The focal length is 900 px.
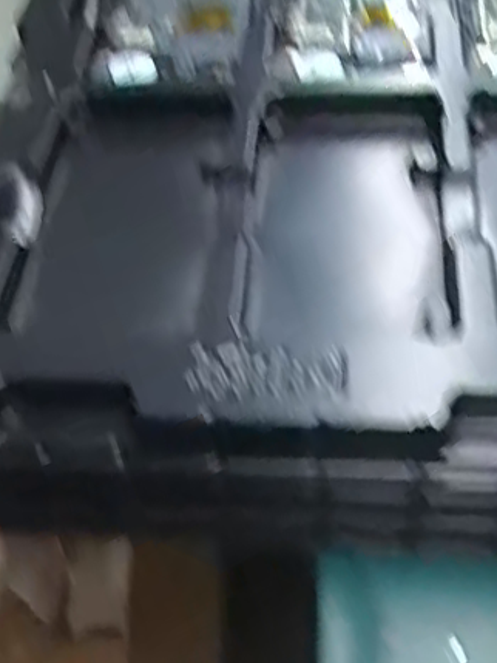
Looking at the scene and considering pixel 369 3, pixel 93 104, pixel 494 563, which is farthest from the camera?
pixel 369 3

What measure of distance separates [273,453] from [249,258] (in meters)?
0.070

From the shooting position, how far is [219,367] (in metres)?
0.281

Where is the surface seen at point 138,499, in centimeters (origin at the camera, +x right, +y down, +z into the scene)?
(-3.6, 5.5, 29.8)

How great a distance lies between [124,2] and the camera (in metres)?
0.385

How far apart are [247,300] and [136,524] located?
8.7cm

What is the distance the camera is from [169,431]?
0.885 ft

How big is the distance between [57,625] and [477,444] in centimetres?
66.6

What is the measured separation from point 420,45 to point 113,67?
12.8cm

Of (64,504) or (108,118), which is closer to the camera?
(64,504)

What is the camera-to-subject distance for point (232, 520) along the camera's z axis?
12.23 inches

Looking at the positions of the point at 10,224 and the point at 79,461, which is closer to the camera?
the point at 79,461

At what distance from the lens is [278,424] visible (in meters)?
0.268

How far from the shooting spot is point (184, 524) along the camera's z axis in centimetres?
31.5

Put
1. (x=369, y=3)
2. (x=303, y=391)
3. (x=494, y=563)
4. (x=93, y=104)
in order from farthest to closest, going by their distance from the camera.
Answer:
(x=369, y=3), (x=93, y=104), (x=494, y=563), (x=303, y=391)

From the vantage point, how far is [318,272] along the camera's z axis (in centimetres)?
36.2

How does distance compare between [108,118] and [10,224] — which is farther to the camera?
[108,118]

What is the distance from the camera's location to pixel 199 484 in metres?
0.287

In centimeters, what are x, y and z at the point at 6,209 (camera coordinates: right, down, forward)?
(-8.8, -4.4, 32.5)

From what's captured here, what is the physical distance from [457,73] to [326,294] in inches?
4.00

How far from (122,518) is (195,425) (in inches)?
2.41

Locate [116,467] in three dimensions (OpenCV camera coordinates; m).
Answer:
(-0.041, 0.042, 0.282)

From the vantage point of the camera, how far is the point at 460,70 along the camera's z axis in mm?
353
